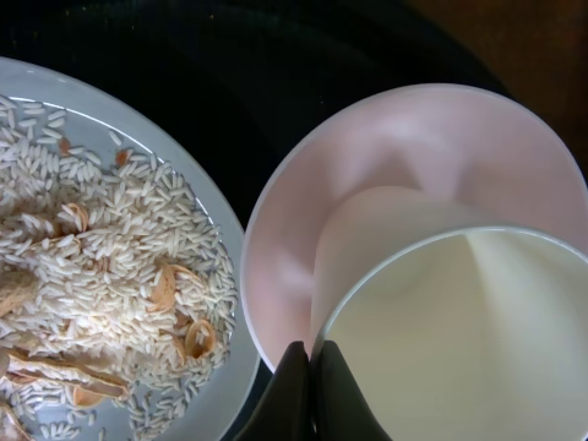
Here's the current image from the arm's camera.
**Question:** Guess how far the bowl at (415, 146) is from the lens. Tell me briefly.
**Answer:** 13.5 cm from the camera.

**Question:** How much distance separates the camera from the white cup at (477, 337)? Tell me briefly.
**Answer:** 13.3 cm or so.

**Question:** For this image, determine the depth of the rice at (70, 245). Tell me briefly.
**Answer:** Around 14.3 cm.

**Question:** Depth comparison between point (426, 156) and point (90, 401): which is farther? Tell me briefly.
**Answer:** Point (90, 401) is deeper.

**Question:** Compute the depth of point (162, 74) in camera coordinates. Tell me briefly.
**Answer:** Roughly 15.2 cm.

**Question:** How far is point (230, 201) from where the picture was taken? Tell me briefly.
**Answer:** Point (230, 201) sits about 16.5 cm away.

